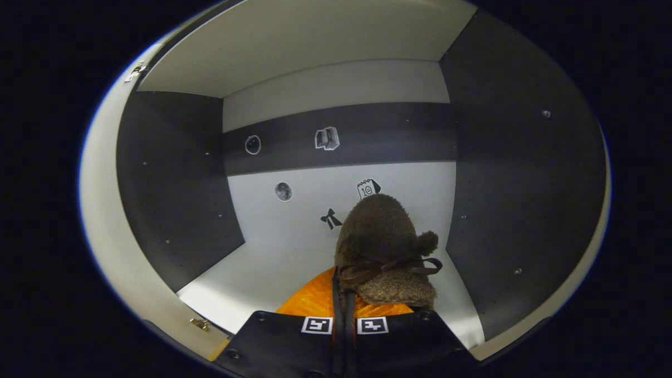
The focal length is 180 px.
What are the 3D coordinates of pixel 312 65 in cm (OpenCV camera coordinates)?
(-5.1, -27.9, 27.0)

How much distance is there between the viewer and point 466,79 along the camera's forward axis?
0.491ft

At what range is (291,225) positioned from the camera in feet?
1.208

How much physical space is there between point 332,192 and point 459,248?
0.843 feet

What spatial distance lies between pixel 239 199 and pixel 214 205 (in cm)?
6.7

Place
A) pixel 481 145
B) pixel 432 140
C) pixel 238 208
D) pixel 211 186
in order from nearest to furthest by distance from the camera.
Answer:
pixel 481 145, pixel 432 140, pixel 211 186, pixel 238 208

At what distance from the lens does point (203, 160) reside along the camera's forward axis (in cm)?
31.0

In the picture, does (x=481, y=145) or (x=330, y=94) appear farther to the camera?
(x=330, y=94)

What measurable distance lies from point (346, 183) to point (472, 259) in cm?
25.6

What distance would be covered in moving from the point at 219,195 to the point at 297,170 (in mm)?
211

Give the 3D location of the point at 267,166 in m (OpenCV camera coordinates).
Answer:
(-0.141, -0.054, 0.346)

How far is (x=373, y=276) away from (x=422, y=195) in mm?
235

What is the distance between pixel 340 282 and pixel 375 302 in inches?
1.18

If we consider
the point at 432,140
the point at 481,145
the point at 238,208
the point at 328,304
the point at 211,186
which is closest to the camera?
the point at 328,304

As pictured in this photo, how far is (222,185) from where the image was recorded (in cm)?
36.8

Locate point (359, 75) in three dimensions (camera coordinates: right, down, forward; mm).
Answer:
(40, -236, 263)

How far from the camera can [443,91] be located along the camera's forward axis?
232mm

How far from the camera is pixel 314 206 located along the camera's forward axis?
0.343 metres

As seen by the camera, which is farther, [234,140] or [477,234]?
[234,140]

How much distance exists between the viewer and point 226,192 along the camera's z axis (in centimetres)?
38.1

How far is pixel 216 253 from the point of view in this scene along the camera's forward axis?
0.316m

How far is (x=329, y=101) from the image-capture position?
11.32 inches

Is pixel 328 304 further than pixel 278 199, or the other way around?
pixel 278 199
